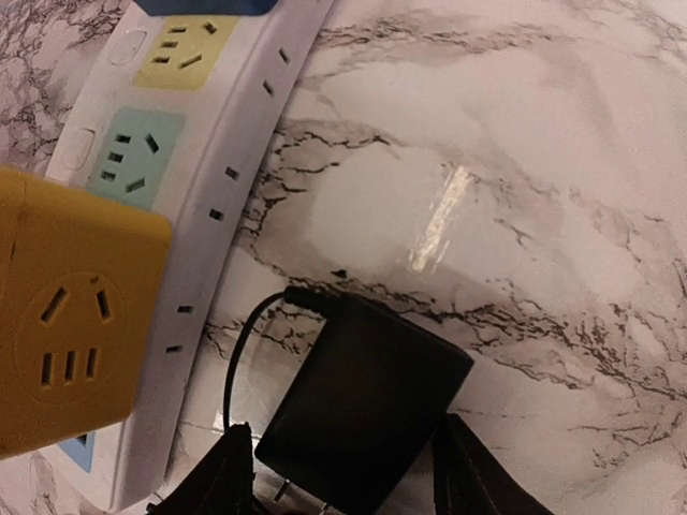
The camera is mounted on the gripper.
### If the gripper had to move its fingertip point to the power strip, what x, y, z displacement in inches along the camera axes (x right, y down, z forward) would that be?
(-1.9, -3.6, 0.1)

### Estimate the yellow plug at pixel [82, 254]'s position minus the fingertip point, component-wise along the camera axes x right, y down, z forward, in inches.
(-2.0, -2.0, -1.3)

